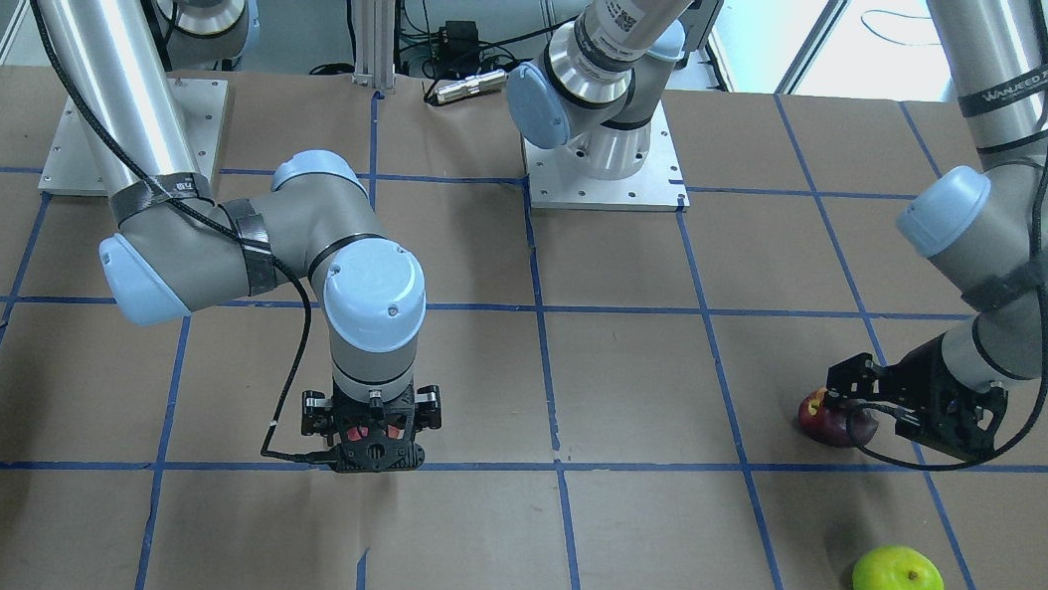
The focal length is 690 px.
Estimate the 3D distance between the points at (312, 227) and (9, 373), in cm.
57.1
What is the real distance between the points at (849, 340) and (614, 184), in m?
0.406
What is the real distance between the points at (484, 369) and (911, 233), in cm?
48.7
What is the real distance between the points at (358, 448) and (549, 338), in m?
0.423
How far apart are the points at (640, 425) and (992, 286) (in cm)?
39.7
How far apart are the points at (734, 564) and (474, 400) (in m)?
0.364
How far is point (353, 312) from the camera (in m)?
0.505
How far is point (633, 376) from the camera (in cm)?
93.7
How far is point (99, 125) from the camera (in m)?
0.532
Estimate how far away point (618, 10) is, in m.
0.752
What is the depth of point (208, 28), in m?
0.916
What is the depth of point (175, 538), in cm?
80.0
